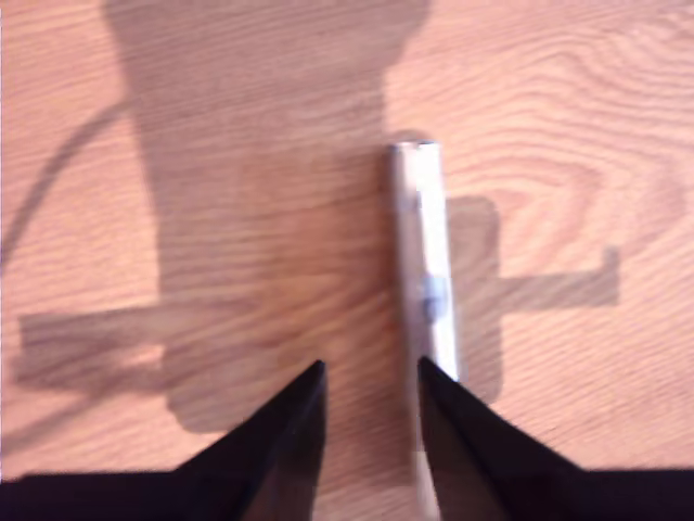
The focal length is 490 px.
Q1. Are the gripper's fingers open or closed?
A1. They are open.

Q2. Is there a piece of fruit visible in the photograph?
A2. No, there is not.

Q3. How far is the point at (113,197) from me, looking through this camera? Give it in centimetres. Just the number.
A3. 14.6

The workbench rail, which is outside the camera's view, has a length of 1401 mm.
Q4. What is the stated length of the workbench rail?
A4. The stated length of the workbench rail is 1401 mm.

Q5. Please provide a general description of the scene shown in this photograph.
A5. A slender, pale silver object lies on a wooden surface with visible grain, and the image is somewhat blurred. Two dark gripper fingers extend into view from the bottom edge. Several shadows fall across the wood.

